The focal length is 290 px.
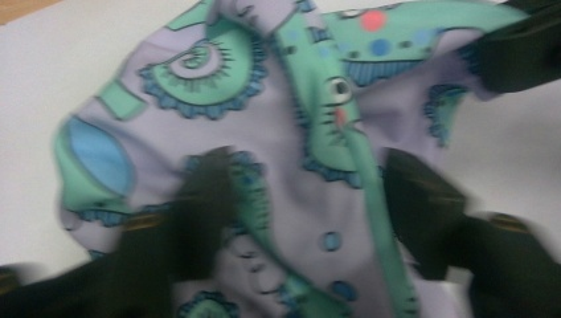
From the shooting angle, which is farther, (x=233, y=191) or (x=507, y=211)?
(x=507, y=211)

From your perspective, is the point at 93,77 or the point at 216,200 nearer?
the point at 216,200

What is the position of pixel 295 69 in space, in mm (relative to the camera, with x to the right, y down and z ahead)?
(4, -25, 80)

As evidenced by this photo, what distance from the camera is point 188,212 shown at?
6.8cm

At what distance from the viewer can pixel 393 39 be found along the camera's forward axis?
3.32 inches

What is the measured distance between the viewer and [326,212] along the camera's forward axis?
80 mm

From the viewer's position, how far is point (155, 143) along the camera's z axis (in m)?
0.083

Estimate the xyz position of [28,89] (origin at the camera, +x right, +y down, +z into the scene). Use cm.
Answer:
(-18.9, -5.3, 21.3)

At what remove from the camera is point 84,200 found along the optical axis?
8.0cm

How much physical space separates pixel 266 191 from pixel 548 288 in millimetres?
63

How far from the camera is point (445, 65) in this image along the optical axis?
0.090 metres

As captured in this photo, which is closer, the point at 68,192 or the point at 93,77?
the point at 68,192

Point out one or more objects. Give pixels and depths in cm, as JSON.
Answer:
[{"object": "white table", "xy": [32, 100], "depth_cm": 20.8}, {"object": "crumpled cloth", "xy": [278, 133], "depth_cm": 8.6}]

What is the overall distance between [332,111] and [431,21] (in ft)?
0.132

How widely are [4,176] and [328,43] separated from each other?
21.1 cm

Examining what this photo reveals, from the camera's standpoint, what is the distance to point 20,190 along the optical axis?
171mm

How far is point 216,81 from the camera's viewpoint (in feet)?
0.282

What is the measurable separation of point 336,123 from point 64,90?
0.225 m
